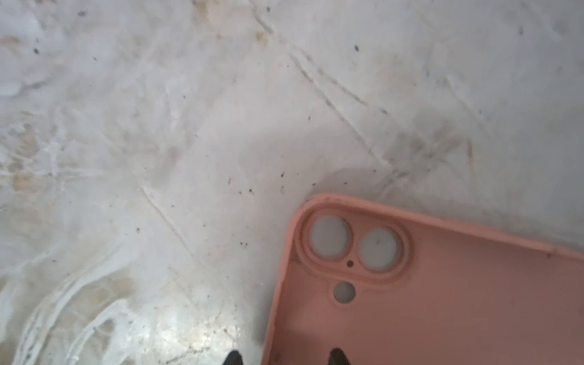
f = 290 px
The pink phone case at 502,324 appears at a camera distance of 9.6 centimeters.
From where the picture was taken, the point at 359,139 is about 10.0 centimeters away.
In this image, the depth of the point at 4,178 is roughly 11.0 centimeters.
